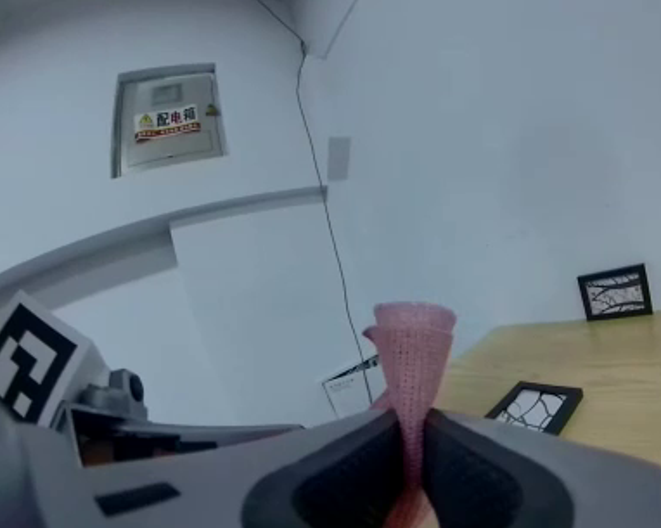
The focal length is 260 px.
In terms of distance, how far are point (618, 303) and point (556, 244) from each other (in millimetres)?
194

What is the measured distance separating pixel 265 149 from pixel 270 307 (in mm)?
663

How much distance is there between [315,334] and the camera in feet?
3.523

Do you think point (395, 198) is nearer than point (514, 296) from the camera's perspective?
No

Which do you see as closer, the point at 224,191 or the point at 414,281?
the point at 414,281

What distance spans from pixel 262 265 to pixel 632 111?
1.193m

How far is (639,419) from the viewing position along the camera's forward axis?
0.411 ft

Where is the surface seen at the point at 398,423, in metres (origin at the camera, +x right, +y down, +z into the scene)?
(0.023, 0.061, 0.087)

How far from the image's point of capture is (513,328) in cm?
57.0

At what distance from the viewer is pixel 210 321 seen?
0.974 metres

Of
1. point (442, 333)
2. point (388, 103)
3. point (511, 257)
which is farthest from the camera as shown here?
point (388, 103)

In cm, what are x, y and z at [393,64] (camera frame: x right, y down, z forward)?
(17.4, -69.3, 77.9)

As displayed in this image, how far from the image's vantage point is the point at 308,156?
1.183 meters

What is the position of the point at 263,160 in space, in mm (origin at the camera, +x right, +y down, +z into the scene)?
(-294, -436, 1120)

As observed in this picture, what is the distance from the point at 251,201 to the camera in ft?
3.619

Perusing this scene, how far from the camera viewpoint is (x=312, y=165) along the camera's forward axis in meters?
1.181

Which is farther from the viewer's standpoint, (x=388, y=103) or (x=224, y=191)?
(x=224, y=191)

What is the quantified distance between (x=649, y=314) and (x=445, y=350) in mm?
584

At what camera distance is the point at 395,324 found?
10.1 cm

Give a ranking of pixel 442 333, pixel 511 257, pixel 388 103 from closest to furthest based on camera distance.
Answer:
1. pixel 442 333
2. pixel 511 257
3. pixel 388 103

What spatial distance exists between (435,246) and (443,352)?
2.518 feet

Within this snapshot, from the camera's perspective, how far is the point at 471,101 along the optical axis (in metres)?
0.560

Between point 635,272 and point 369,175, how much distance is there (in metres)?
0.948
